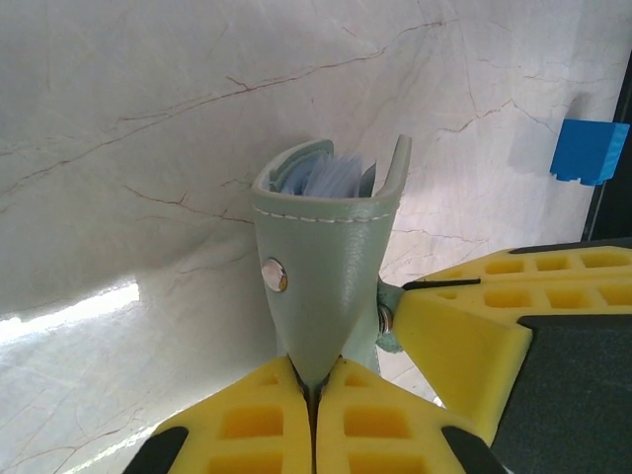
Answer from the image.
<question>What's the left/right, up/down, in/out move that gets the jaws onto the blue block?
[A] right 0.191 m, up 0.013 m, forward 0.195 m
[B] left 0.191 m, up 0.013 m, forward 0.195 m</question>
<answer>[A] right 0.191 m, up 0.013 m, forward 0.195 m</answer>
